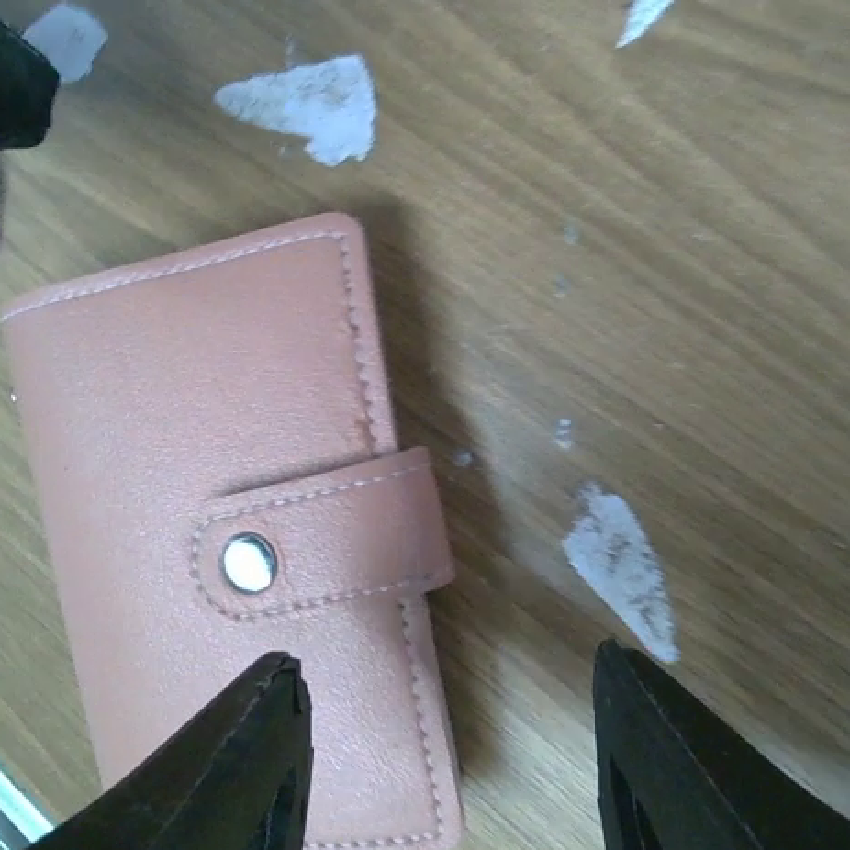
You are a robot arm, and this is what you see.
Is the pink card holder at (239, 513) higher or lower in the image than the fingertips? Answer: The pink card holder at (239, 513) is higher in the image.
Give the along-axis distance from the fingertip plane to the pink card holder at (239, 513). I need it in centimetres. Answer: The approach-axis offset between the TCP and the pink card holder at (239, 513) is 2.8 centimetres.
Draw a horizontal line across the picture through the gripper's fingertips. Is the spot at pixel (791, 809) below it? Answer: Yes.
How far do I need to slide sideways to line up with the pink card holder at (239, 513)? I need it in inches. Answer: Centering the tool tip on the pink card holder at (239, 513) calls for a sideways translation of 1.4 inches to the left.
